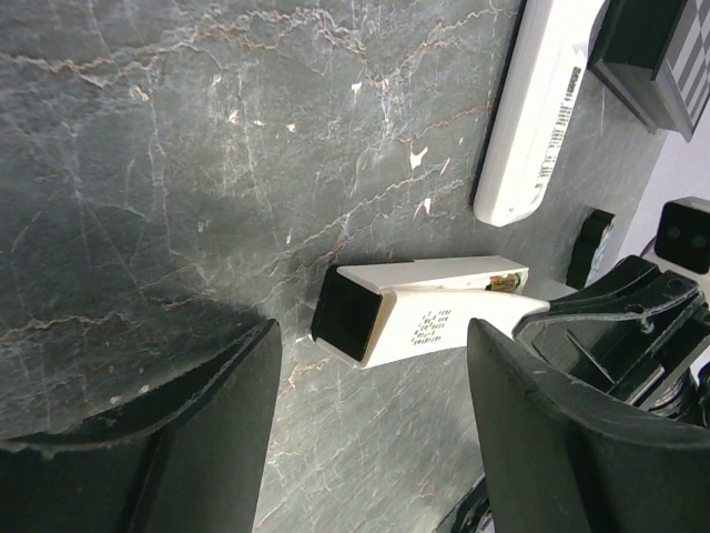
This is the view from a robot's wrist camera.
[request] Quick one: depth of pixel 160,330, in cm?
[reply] 12.1
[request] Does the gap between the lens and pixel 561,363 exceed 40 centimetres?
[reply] Nope
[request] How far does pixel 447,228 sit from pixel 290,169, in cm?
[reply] 10.6
